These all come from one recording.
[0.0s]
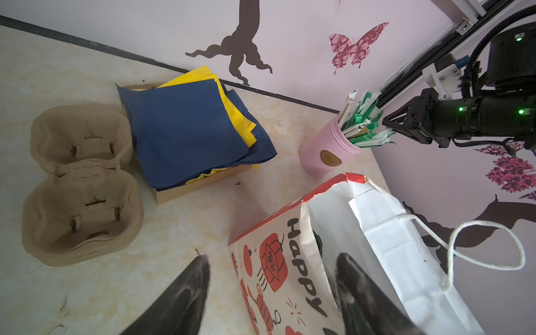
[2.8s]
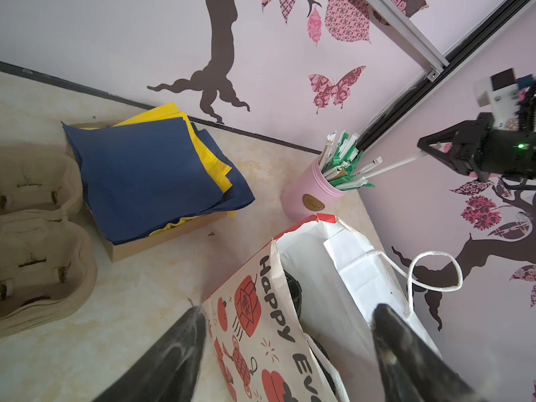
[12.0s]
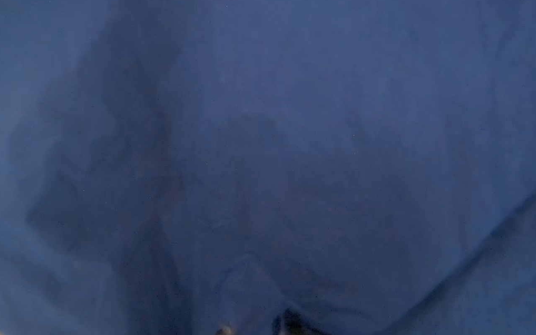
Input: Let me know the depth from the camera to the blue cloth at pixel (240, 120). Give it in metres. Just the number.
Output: 0.096
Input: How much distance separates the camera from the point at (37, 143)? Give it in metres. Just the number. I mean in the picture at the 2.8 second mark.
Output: 0.394
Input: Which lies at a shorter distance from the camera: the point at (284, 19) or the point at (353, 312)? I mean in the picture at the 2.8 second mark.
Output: point at (353, 312)
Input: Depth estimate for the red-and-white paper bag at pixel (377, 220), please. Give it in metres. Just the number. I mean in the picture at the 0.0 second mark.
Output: 0.224
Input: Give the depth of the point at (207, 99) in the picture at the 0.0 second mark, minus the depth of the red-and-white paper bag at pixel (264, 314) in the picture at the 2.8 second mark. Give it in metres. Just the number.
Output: 0.214
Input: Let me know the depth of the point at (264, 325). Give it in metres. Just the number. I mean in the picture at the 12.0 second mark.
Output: 0.086
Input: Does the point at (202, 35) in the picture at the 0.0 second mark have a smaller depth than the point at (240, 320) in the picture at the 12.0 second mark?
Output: no
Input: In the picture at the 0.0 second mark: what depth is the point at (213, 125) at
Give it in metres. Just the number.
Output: 0.406
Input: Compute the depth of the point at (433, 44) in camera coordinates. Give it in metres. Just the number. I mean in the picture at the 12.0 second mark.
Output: 0.080
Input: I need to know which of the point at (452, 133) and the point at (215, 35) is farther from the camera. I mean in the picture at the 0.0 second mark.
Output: point at (215, 35)
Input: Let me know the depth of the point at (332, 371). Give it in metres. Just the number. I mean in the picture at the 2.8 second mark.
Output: 0.162
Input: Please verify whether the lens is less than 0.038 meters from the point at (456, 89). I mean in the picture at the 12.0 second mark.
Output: no
